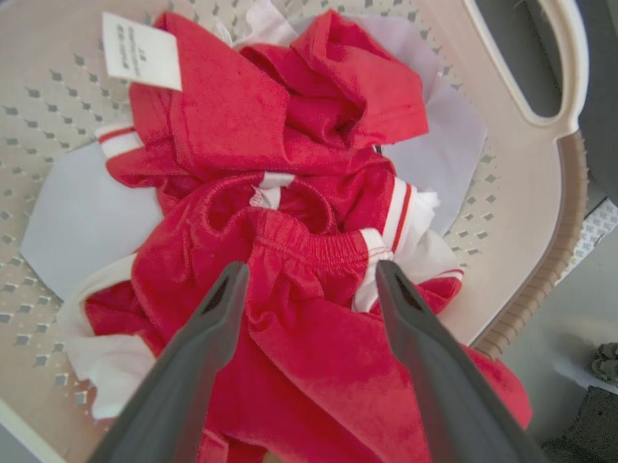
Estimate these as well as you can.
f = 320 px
Straight-line distance, pixel (466,271) to the white label located at (141,51)?
1) 38.2cm
2) 11.0cm
3) 71.3cm
4) 20.5cm
4

What's the camera depth reading for the white label located at (141,51)?
1) 23.3cm
2) 13.9cm
2

Estimate, in the real 3D scene, the distance from pixel (608,417) to pixel (190,165).
1) 25.2cm
2) 5.9cm
3) 12.2cm
4) 51.9cm
4

So how far away from us is pixel (539,164) in this picture?
1) 17.9cm
2) 11.4cm
3) 28.0cm
4) 43.9cm
1

what depth is pixel (8,49) at
1) 11.3cm
2) 4.9cm
3) 7.5cm
1

Range to pixel (613,254)?
1) 41.6cm
2) 22.3cm
1

what depth is pixel (466,271) at
1) 18.7cm
2) 4.6cm
3) 9.3cm
4) 37.6cm
1

Camera distance of pixel (608,417)?
1) 34.4cm
2) 23.1cm
3) 10.5cm
4) 15.6cm
1

